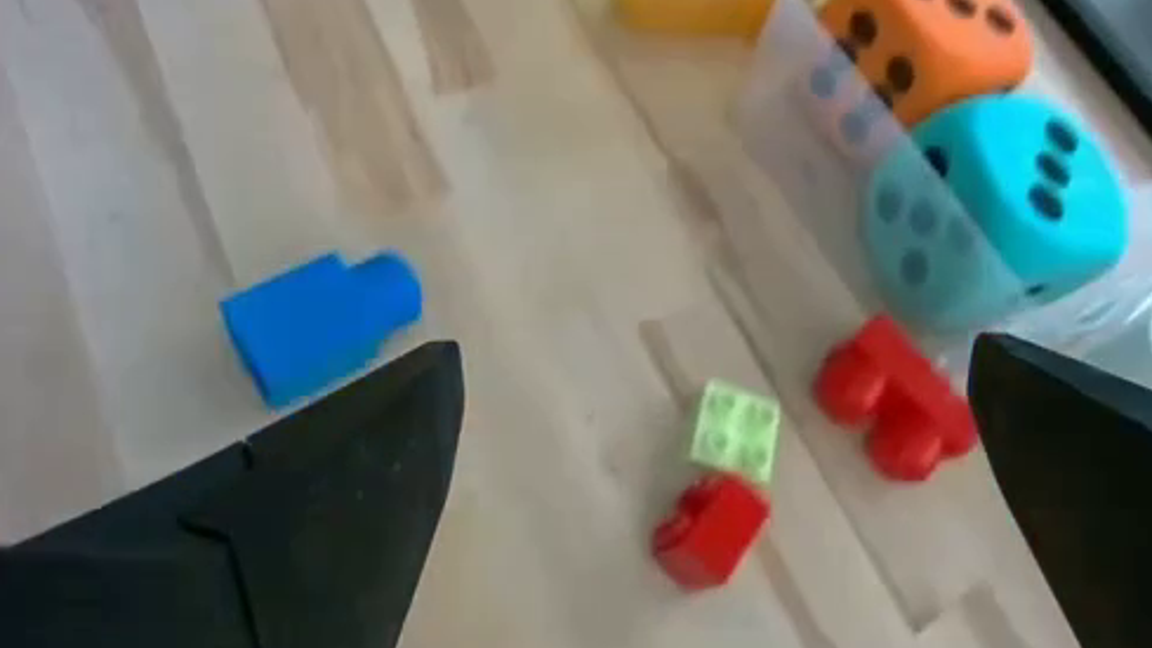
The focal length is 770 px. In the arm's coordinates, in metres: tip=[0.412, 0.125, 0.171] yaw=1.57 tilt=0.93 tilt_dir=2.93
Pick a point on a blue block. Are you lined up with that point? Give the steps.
Blue block: pixel (314, 321)
Spot straight below the gripper: (551, 570)
Offset right in the image: about -0.086 m
Offset up in the image: about 0.064 m
Image right, in the arm's axes = (cos(yaw), sin(yaw)) = (cos(1.57), sin(1.57)) = (0.001, 1.000)
Image up, in the arm's axes = (-sin(yaw), cos(yaw)) = (-1.000, 0.001)
Move = offset right * image right + offset up * image up = -0.086 * (0.001, 1.000) + 0.064 * (-1.000, 0.001) = (-0.064, -0.086) m
Target = tip + move = (0.412, 0.125) + (-0.064, -0.086) = (0.348, 0.039) m
Length of the move = sqrt((-0.064)^2 + (-0.086)^2) = 0.107 m
Lined up (within 0.02 m)? 0.107 >= 0.02, so no
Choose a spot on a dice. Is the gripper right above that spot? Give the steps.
Dice: pixel (919, 17)
Spot straight below the gripper: (551, 570)
Offset right in the image: about 0.133 m
Offset up in the image: about 0.223 m
Image right, in the arm's axes = (cos(yaw), sin(yaw)) = (cos(1.57), sin(1.57)) = (0.001, 1.000)
Image up, in the arm's axes = (-sin(yaw), cos(yaw)) = (-1.000, 0.001)
Move = offset right * image right + offset up * image up = 0.133 * (0.001, 1.000) + 0.223 * (-1.000, 0.001) = (-0.223, 0.133) m
Target = tip + move = (0.412, 0.125) + (-0.223, 0.133) = (0.189, 0.258) m
Length of the move = sqrt((-0.223)^2 + 0.133^2) = 0.260 m
Lined up (within 0.02 m)? 0.260 >= 0.02, so no
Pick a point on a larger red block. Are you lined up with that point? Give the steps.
Larger red block: pixel (884, 387)
Spot straight below the gripper: (551, 570)
Offset right in the image: about 0.127 m
Offset up in the image: about 0.073 m
Image right, in the arm's axes = (cos(yaw), sin(yaw)) = (cos(1.57), sin(1.57)) = (0.001, 1.000)
Image up, in the arm's axes = (-sin(yaw), cos(yaw)) = (-1.000, 0.001)
Move = offset right * image right + offset up * image up = 0.127 * (0.001, 1.000) + 0.073 * (-1.000, 0.001) = (-0.073, 0.127) m
Target = tip + move = (0.412, 0.125) + (-0.073, 0.127) = (0.339, 0.252) m
Length of the move = sqrt((-0.073)^2 + 0.127^2) = 0.146 m
Lined up (within 0.02 m)? 0.146 >= 0.02, so no
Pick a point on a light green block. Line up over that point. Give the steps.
Light green block: pixel (738, 422)
Spot straight below the gripper: (551, 570)
Offset right in the image: about 0.064 m
Offset up in the image: about 0.053 m
Image right, in the arm's axes = (cos(yaw), sin(yaw)) = (cos(1.57), sin(1.57)) = (0.001, 1.000)
Image up, in the arm's axes = (-sin(yaw), cos(yaw)) = (-1.000, 0.001)
Move = offset right * image right + offset up * image up = 0.064 * (0.001, 1.000) + 0.053 * (-1.000, 0.001) = (-0.053, 0.064) m
Target = tip + move = (0.412, 0.125) + (-0.053, 0.064) = (0.359, 0.189) m
Length of the move = sqrt((-0.053)^2 + 0.064^2) = 0.083 m
Lined up already (within 0.02 m)? 0.083 >= 0.02, so no
